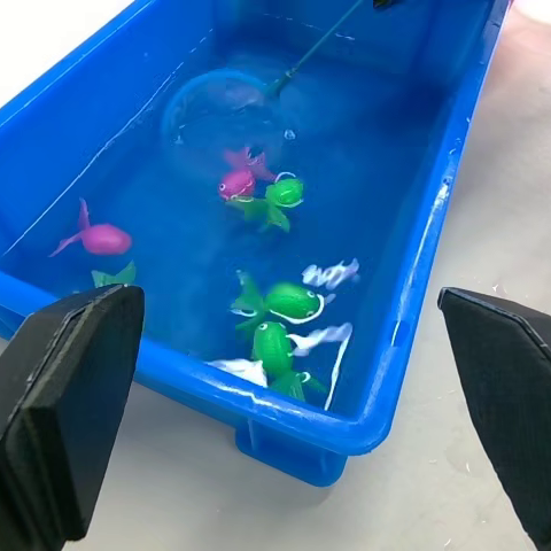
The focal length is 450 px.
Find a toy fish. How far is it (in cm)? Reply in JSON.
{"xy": [297, 304], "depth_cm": 19.9}
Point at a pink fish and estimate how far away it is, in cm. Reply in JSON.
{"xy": [239, 183], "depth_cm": 23.5}
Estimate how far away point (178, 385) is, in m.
0.13
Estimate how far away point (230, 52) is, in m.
0.30
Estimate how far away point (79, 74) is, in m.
0.20
